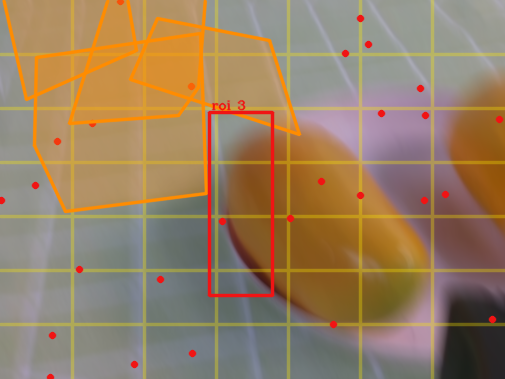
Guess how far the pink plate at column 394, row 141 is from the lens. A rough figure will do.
344 mm
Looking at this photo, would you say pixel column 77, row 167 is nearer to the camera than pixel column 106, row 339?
no
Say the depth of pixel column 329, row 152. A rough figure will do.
254 mm
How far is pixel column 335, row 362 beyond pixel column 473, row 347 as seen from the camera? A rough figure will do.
153 mm
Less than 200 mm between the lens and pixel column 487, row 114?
no
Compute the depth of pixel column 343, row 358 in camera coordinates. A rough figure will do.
241 mm
